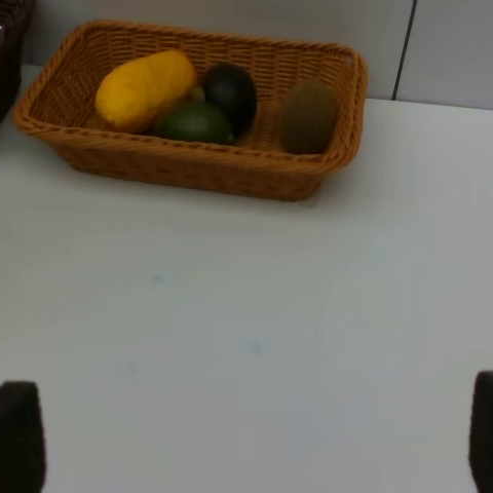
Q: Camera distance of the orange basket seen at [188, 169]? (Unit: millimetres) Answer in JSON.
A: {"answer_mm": 534}
